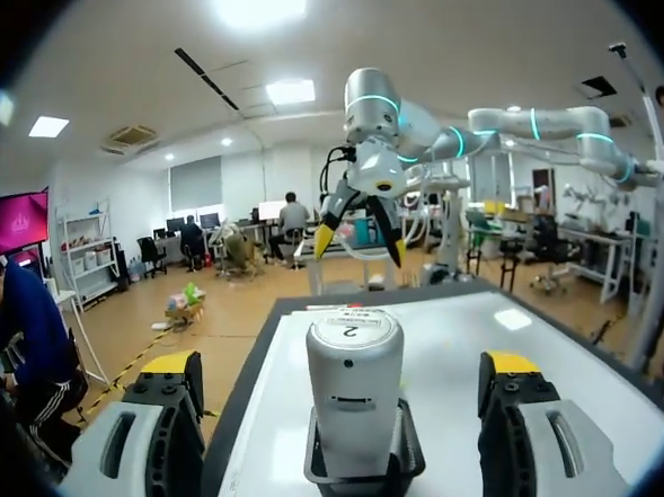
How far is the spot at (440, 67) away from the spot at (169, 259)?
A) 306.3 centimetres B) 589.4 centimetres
B)
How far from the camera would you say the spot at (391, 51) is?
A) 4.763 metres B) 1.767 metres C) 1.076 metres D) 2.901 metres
B)
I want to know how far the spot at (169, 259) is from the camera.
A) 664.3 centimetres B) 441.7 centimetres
B)
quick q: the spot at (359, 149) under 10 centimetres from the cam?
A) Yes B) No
B)
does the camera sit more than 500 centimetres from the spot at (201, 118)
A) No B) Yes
A)
